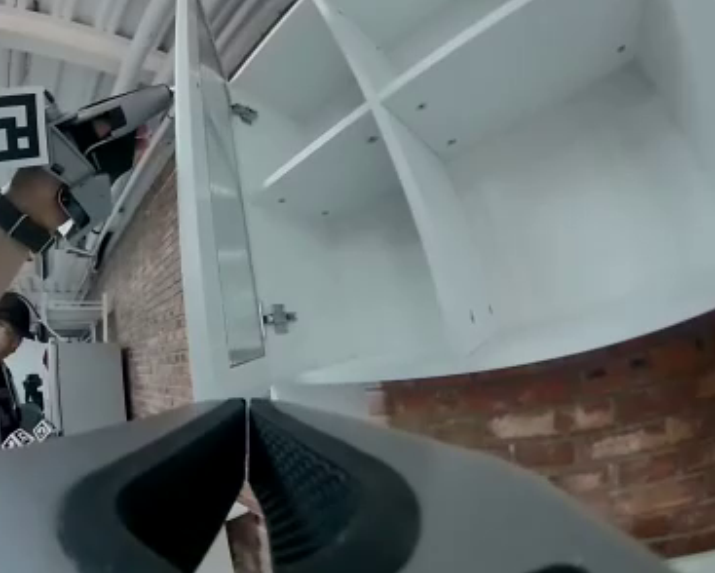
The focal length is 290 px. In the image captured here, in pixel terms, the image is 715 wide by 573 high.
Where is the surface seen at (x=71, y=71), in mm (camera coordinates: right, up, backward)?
(-1469, 1212, -842)

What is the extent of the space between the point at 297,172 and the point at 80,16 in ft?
5.186

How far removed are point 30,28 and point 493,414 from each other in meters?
2.080

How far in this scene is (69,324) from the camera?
6.925 feet

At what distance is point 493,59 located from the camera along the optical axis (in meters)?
0.309

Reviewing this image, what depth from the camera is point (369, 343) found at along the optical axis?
616 mm

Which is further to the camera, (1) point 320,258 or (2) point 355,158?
(1) point 320,258

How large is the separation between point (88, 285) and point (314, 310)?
4.190 meters

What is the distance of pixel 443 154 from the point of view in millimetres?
510

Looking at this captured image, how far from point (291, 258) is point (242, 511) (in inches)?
37.45

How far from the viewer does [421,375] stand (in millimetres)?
312

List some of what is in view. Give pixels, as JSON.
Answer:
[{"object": "door", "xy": [209, 217]}]

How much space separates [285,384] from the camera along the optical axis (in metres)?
0.455

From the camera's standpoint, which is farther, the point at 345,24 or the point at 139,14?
the point at 139,14

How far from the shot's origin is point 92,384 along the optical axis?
1.503m

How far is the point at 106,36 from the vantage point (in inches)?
30.27

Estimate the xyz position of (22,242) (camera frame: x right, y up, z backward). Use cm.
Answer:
(-30.1, 3.5, -15.3)

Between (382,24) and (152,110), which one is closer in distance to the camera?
(152,110)
